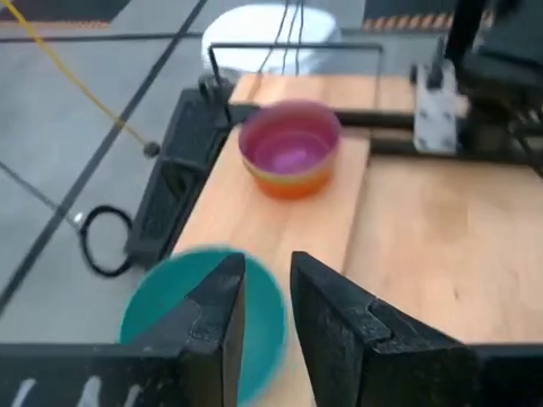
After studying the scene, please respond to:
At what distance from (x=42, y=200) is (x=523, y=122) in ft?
6.292

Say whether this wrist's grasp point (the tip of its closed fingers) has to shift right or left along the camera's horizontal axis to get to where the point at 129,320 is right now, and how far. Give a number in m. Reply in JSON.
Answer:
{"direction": "left", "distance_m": 0.121}

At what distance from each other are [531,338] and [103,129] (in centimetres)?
209.4

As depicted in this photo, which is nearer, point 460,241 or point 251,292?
point 251,292

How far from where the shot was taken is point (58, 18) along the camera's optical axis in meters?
2.932

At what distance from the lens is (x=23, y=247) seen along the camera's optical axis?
5.174 feet

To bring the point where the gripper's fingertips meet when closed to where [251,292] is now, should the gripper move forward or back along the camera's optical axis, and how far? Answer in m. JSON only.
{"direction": "forward", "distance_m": 0.215}

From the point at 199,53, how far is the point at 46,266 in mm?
1545

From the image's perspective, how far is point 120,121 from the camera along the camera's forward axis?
1.992 meters

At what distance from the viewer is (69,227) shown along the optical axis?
1610mm

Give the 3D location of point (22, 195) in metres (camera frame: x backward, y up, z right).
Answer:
(-1.777, 0.044, -1.288)

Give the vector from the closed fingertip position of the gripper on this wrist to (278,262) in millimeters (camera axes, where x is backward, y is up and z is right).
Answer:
(-291, -45, 6)

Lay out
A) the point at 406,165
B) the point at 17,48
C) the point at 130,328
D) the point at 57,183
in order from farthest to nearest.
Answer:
the point at 17,48, the point at 57,183, the point at 406,165, the point at 130,328

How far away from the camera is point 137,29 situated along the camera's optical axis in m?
2.593

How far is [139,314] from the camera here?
1.006 feet

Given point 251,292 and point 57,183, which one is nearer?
point 251,292

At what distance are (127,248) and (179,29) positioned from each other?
7.054ft

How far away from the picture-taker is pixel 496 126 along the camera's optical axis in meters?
0.470

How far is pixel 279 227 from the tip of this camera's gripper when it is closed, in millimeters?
320

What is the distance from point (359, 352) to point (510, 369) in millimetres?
30

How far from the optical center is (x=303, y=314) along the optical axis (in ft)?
0.311

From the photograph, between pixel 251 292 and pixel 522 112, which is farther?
pixel 522 112

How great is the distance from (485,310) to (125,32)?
2918mm

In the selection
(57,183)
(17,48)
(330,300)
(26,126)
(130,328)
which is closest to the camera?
(330,300)

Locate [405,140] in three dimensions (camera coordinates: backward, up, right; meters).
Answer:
(-0.527, 0.087, 0.185)

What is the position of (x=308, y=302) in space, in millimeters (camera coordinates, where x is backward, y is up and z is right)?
(-91, -24, 9)

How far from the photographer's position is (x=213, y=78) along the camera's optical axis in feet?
3.680
